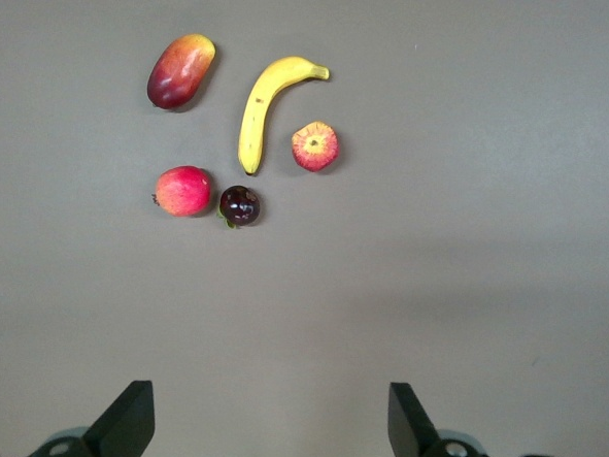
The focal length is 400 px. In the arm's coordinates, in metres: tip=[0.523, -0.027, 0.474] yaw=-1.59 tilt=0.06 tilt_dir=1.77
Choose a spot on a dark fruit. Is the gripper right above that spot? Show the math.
Dark fruit: at (238, 201)
Spot straight below the gripper: (308, 260)
Error right in the image ~ -0.099 m
Error up in the image ~ 0.094 m
Image right, in the arm's axes = (cos(yaw), sin(yaw)) = (cos(-1.59), sin(-1.59)) = (-0.019, -1.000)
Image up, in the arm's axes = (-sin(yaw), cos(yaw)) = (1.000, -0.019)
Move = error right * image right + error up * image up = -0.099 * (-0.019, -1.000) + 0.094 * (1.000, -0.019) = (0.096, 0.097) m
New position = tip + move = (0.523, -0.027) + (0.096, 0.097) = (0.619, 0.070) m
Distance to move = sqrt(0.096**2 + 0.097**2) = 0.136 m
Lined up (within 0.02 m)? 0.136 >= 0.02, so no
